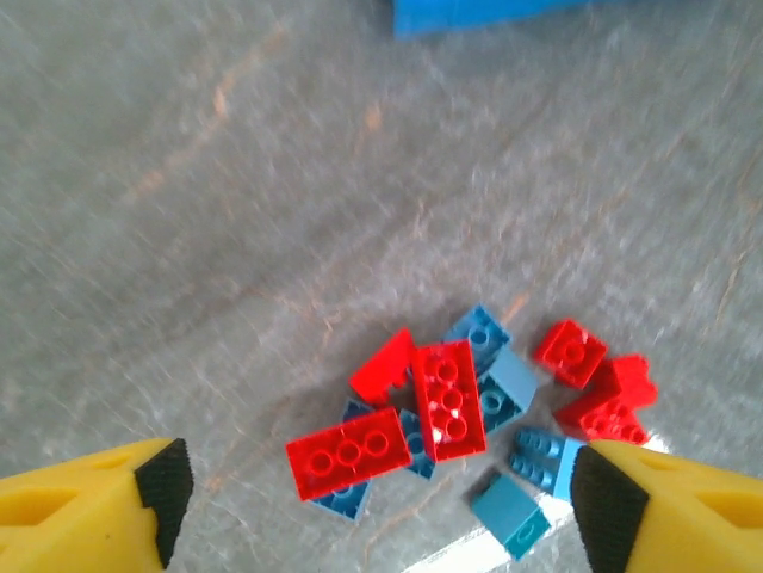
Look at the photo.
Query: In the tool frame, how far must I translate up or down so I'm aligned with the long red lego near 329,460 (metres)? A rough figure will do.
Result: The gripper's vertical error to the long red lego near 329,460, expressed in its own frame, is 0.12 metres down.
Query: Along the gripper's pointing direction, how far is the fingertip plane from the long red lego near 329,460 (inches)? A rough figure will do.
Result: Close to 5 inches.
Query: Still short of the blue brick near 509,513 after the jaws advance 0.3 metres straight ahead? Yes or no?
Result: No
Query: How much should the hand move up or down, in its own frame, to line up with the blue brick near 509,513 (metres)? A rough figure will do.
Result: The up/down move of the end effector in its own frame that lines it up with the blue brick near 509,513 is 0.16 metres down.
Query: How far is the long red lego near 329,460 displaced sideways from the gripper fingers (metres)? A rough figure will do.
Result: 0.03 metres left to line up with the long red lego near 329,460.
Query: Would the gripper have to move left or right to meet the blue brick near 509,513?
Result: Right for the blue brick near 509,513.
